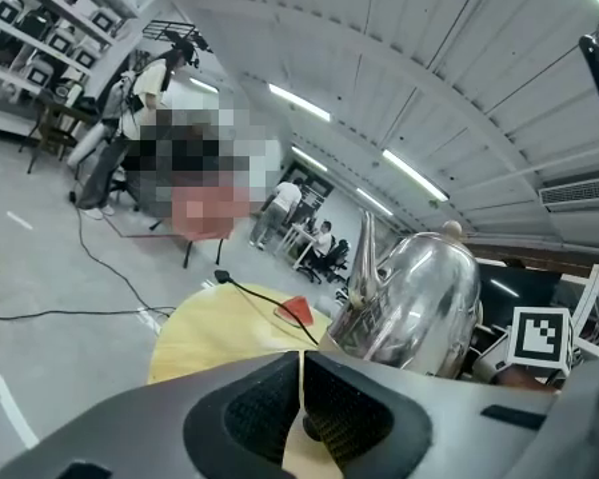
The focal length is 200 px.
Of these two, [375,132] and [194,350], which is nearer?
[194,350]

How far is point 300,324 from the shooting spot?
14.84 inches

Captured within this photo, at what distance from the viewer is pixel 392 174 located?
13.264 feet

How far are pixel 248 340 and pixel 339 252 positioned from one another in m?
4.153

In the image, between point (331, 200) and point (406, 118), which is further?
point (331, 200)

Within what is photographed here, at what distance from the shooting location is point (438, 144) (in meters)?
2.371

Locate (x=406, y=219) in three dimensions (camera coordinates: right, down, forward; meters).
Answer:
(2.909, -0.571, 5.125)

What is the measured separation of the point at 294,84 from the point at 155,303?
4.083 metres

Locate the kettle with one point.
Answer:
(419, 306)

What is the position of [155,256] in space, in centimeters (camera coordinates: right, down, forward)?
(-118.0, 13.0, 144.3)

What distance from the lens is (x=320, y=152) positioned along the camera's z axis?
17.280 feet

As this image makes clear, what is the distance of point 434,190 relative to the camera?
2716 millimetres

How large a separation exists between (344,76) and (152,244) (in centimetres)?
312.9

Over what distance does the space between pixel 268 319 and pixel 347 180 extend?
17.519ft

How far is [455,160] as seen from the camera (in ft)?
7.750

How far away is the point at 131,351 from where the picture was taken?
0.690m

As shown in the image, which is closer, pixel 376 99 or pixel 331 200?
pixel 376 99

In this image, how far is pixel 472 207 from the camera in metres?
2.901
